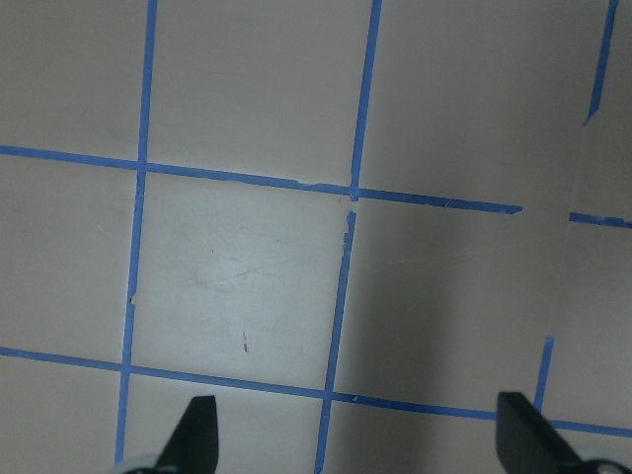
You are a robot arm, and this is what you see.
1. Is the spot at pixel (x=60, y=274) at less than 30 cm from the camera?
no
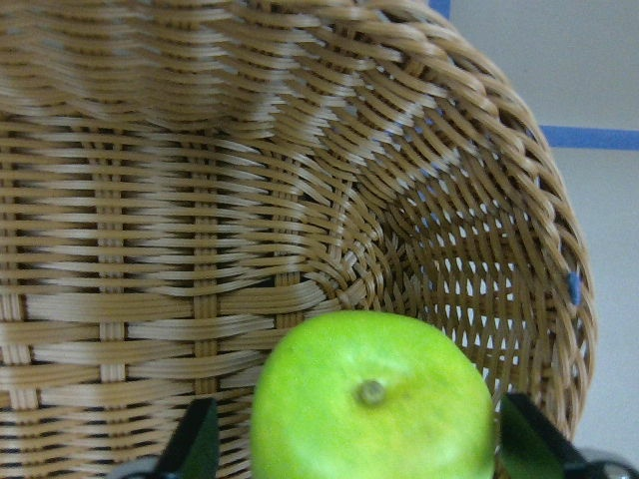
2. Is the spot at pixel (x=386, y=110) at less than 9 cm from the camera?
no
